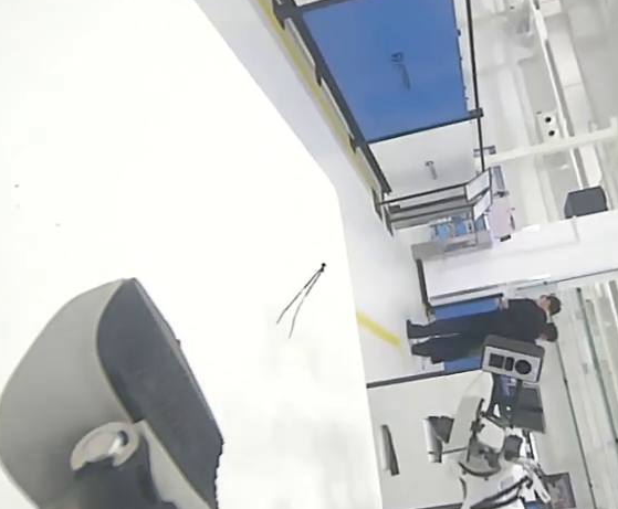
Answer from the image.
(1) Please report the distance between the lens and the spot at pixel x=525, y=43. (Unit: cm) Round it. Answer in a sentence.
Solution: The spot at pixel x=525, y=43 sits 561 cm from the camera.
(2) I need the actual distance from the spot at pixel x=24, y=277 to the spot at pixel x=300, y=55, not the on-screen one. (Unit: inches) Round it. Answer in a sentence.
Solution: The spot at pixel x=24, y=277 and the spot at pixel x=300, y=55 are 104 in apart.
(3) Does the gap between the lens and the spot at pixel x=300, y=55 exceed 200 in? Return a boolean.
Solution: False
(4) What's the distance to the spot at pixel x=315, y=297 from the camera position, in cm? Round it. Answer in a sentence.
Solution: Looking through the camera, the spot at pixel x=315, y=297 is about 70 cm away.
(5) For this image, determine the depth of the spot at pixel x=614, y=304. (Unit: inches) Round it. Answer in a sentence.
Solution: Seen from the camera, the spot at pixel x=614, y=304 lies at a depth of 190 in.
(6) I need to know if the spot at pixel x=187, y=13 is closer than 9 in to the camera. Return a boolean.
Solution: False
